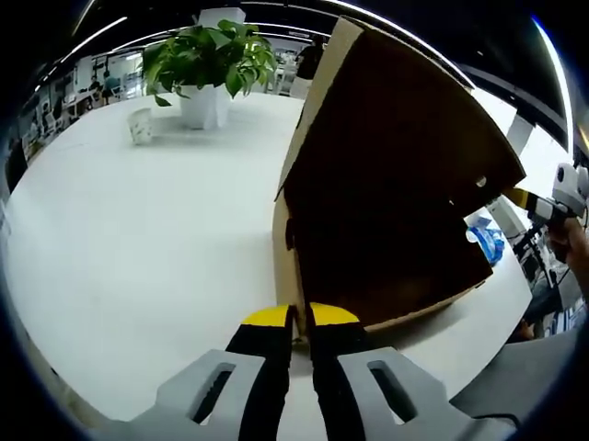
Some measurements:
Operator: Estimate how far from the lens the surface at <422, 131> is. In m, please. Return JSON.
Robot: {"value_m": 0.146}
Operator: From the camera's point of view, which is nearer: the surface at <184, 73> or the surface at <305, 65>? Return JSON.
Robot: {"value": "surface at <184, 73>"}
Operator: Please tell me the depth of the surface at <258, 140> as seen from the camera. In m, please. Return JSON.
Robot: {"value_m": 0.434}
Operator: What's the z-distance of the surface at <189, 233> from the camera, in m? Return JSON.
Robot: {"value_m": 0.221}
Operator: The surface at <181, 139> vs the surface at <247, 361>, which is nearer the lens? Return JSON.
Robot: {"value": "surface at <247, 361>"}
